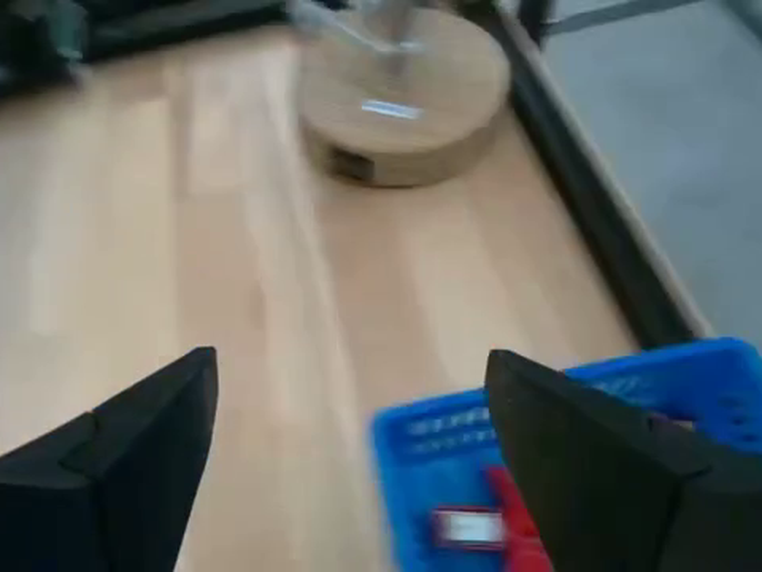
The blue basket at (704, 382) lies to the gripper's right.
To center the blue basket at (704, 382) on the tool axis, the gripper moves 15.6 centimetres right and 5.8 centimetres down.
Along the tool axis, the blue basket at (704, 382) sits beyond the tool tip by 9.2 centimetres.
